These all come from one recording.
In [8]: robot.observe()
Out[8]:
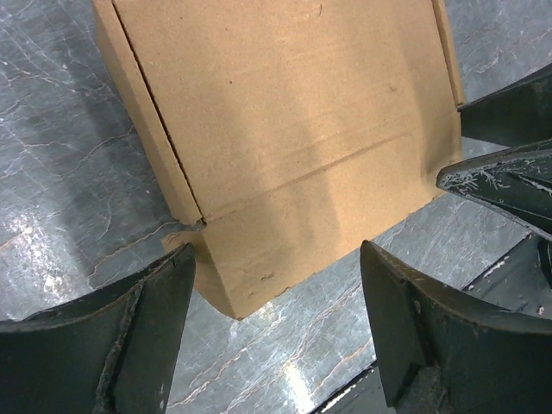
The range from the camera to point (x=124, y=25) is 12.3 cm.
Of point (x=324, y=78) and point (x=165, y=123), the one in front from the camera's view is point (x=165, y=123).
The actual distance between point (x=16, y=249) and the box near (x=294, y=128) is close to 13.8 cm.
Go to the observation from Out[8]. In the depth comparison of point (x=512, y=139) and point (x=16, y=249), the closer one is point (x=16, y=249).
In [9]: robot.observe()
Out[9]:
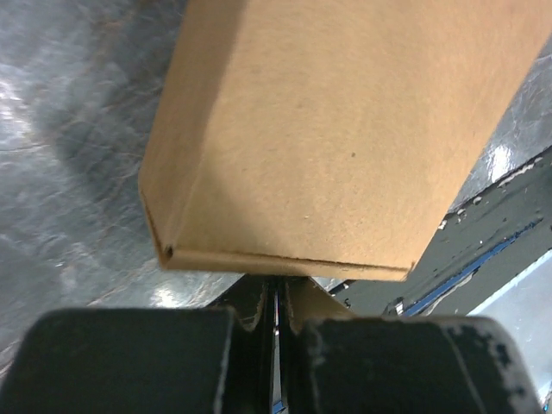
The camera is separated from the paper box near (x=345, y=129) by 8.6 cm.
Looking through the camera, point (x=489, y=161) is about 20.8 cm away.
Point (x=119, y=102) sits 10.4 cm from the camera.
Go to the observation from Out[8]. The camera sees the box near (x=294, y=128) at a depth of 15.8 cm.
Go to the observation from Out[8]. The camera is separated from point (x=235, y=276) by 14.7 cm.
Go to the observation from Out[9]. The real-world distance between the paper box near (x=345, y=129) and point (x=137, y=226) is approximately 8.3 cm.
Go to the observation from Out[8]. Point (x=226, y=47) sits 14.2 cm from the camera.
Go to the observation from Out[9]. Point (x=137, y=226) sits 12.3 cm from the camera.
